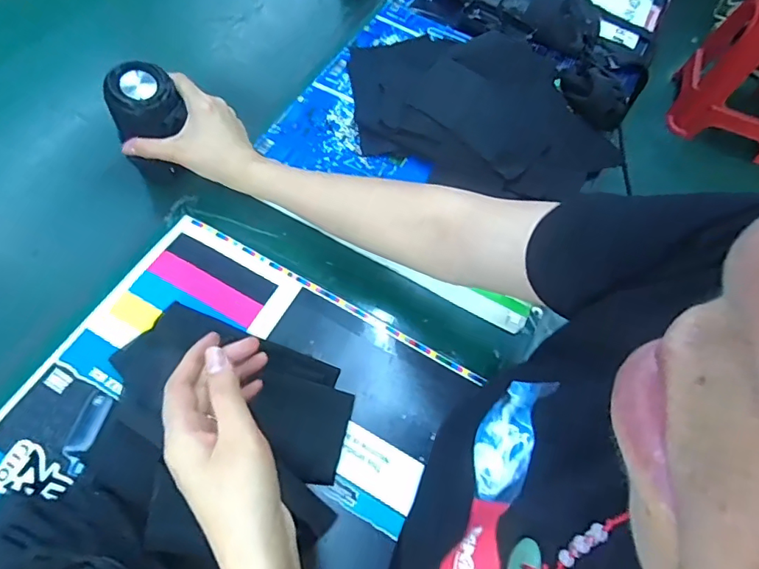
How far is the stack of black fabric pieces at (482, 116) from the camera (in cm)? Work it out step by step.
Edge pixels: (361, 149), (618, 149)
Physical size ≈ 32.8 cm
Apparent size = 618 - 361 = 257 px
Focal length ≈ 490 px
Depth = focal length · physical size / apparent size = 490 · 32.8 / 257 = 62.5 cm
